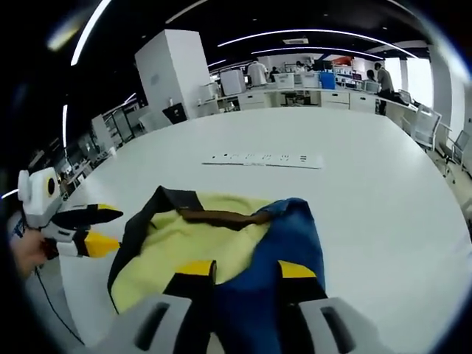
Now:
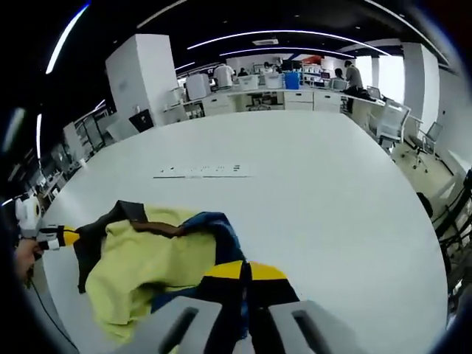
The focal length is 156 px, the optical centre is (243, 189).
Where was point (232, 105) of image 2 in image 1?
[268, 103]
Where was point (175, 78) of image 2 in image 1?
[208, 74]
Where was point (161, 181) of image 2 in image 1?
[212, 167]
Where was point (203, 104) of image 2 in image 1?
[239, 100]
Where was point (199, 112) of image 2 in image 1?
[232, 109]
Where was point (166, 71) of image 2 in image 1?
[198, 67]
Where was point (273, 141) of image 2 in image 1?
[329, 136]
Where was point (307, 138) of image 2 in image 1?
[361, 136]
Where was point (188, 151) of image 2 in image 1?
[239, 140]
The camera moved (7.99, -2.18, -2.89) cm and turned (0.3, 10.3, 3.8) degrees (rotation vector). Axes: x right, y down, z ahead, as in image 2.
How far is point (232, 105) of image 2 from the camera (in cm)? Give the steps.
In image 1: (268, 103)
Lens distortion: too large to triangulate
Estimated depth ≈ 210.5 cm
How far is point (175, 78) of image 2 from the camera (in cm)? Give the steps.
In image 1: (208, 74)
Lens distortion: too large to triangulate
Estimated depth ≈ 236.5 cm
